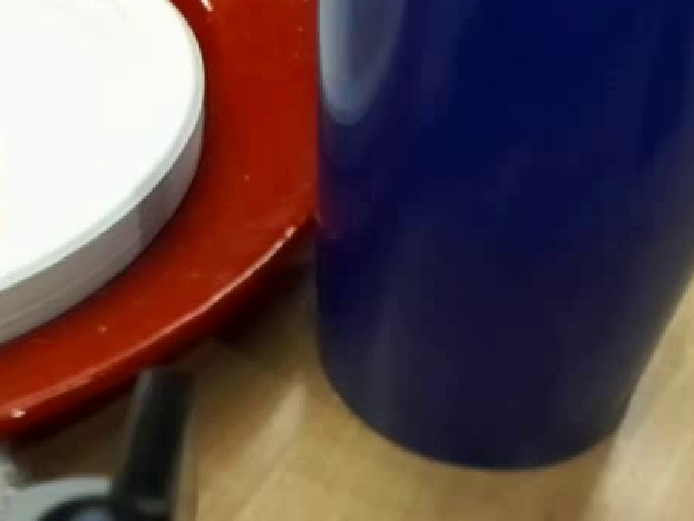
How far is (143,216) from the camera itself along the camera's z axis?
0.217 metres

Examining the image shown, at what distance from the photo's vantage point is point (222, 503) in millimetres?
199

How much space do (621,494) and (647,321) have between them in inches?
1.50

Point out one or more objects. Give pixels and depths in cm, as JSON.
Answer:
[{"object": "red plate", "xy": [253, 91], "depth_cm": 25.7}, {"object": "blue cup", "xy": [543, 120], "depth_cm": 15.0}]

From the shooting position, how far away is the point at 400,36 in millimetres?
151

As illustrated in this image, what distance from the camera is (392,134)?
0.541 feet

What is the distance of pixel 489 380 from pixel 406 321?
1.8 centimetres

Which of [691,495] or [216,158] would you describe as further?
[216,158]

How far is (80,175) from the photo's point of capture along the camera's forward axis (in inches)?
8.84

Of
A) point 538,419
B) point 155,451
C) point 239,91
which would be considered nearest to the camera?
point 155,451

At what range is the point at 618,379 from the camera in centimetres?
20.1

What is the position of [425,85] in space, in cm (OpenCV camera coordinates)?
(1.1, -2.4, 15.4)

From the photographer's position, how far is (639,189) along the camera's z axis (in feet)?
0.523

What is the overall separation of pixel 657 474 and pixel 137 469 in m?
0.121

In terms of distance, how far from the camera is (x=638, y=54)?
5.52 inches

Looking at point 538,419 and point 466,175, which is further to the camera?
point 538,419

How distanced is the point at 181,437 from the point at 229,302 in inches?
2.83

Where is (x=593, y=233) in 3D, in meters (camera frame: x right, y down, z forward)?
(0.036, -0.004, 0.166)
